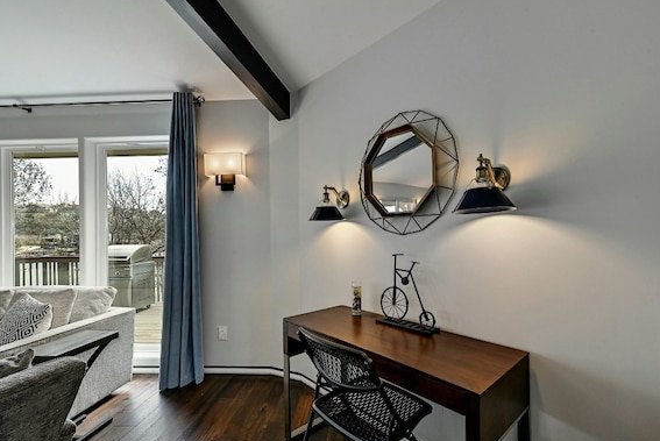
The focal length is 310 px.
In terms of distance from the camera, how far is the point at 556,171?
1.24 metres

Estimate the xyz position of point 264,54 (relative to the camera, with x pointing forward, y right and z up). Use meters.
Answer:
(2.25, -0.45, 1.16)

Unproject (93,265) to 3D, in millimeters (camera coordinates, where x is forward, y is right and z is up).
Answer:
(3010, -2182, -425)

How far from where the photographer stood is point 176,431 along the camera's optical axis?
2021 millimetres

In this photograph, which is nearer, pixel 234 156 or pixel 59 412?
pixel 59 412

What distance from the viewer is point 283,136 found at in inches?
109

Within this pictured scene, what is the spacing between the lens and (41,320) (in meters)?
2.16

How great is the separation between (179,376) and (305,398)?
3.57 feet

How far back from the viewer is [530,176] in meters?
1.32

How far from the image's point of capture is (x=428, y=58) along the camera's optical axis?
173 centimetres

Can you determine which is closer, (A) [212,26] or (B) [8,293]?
(A) [212,26]

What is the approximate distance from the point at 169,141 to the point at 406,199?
2.09m

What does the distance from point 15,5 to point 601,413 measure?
3.43 metres

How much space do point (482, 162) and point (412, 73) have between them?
785 mm

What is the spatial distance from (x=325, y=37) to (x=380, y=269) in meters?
1.52

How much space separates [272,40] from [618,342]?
2368mm

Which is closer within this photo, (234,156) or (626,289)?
(626,289)

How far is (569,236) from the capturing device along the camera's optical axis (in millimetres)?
1200

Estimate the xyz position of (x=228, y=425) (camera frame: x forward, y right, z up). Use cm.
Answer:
(206, -66, -135)

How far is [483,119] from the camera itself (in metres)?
1.49

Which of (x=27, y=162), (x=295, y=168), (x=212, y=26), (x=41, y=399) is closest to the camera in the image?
(x=41, y=399)

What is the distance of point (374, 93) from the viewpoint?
204cm

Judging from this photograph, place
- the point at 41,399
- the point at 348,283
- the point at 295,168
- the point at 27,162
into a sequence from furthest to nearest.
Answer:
1. the point at 27,162
2. the point at 295,168
3. the point at 348,283
4. the point at 41,399
